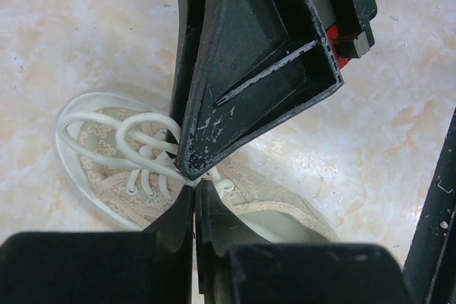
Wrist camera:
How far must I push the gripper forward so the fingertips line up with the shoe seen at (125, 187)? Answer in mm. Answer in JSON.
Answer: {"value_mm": 26}
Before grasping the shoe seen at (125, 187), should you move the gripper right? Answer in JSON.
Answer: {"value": false}
